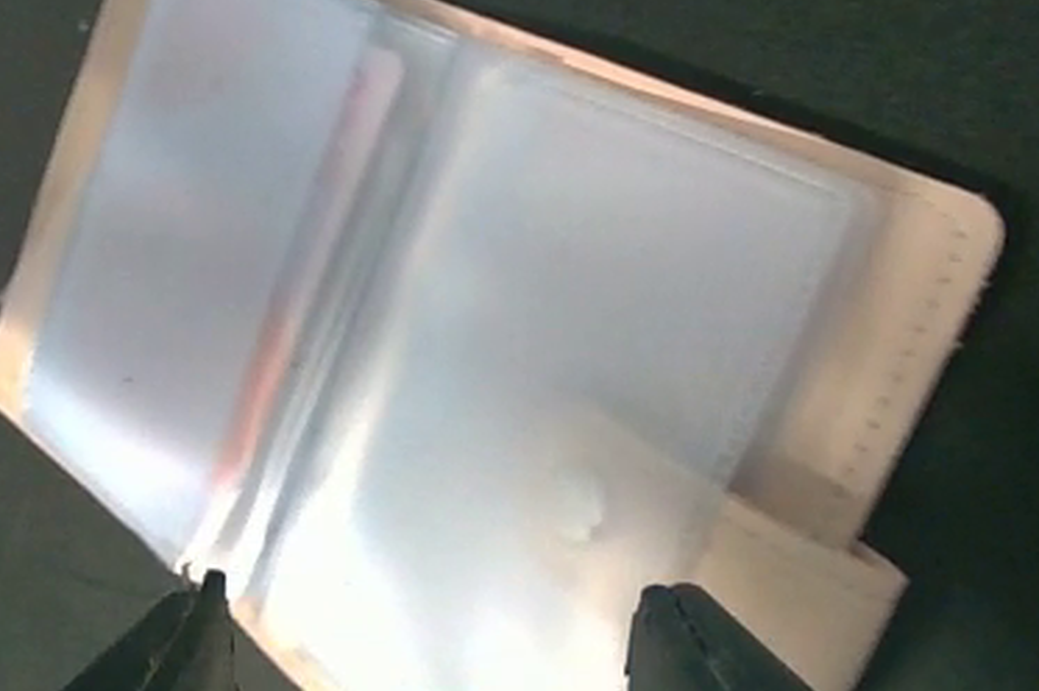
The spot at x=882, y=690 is zero centimetres above the tabletop.
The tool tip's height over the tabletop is five centimetres.
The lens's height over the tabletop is thirteen centimetres.
